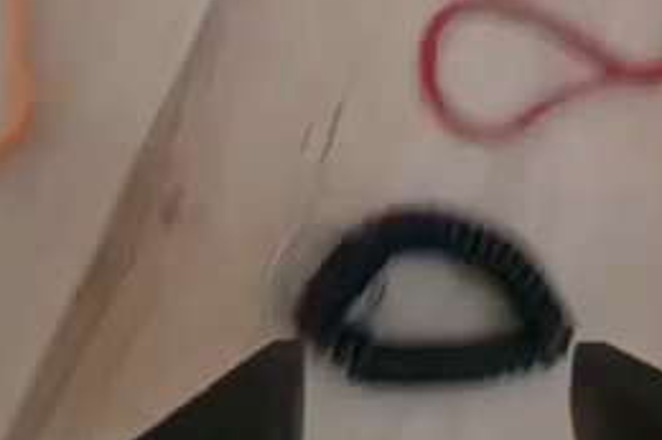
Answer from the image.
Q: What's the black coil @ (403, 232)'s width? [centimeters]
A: Approximately 3.5 cm.
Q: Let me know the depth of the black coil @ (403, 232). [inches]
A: Approximately 6.5 in.
